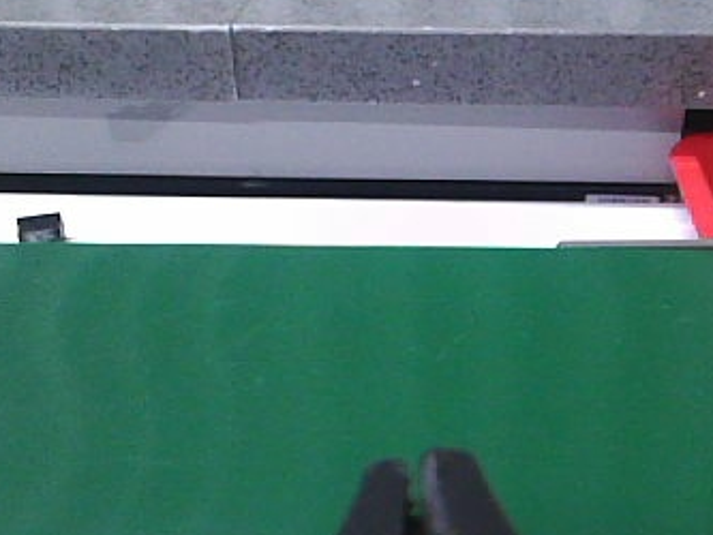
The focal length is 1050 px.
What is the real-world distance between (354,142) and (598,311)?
25.1cm

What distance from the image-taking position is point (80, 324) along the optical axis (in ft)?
1.106

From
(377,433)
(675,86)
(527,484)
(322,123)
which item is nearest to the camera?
(527,484)

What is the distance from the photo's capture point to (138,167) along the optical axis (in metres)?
0.573

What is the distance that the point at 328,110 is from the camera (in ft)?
1.787

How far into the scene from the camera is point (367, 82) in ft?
1.700

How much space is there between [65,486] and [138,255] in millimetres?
116

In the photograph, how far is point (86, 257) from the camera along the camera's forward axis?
14.69 inches

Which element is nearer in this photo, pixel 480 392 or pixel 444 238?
pixel 480 392

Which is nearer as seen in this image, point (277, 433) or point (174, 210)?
point (277, 433)

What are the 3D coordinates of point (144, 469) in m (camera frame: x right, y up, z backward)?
(-0.055, -0.052, -0.277)

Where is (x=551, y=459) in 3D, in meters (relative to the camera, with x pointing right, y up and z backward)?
(0.050, -0.050, -0.272)

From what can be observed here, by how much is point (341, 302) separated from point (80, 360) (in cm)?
8.2

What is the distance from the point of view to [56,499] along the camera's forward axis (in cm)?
27.0

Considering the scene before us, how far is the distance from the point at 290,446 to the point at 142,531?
0.044 metres

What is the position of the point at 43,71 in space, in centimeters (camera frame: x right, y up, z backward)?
(-15.6, 9.8, -53.7)

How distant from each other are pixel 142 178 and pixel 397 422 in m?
0.331

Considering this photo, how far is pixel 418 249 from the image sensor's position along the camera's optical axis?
367mm

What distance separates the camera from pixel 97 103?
55.0cm

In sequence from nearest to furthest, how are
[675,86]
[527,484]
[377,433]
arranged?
[527,484] → [377,433] → [675,86]

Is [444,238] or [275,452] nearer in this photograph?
[275,452]

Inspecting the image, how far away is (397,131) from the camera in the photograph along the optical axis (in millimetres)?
548

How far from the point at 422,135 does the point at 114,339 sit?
261 mm
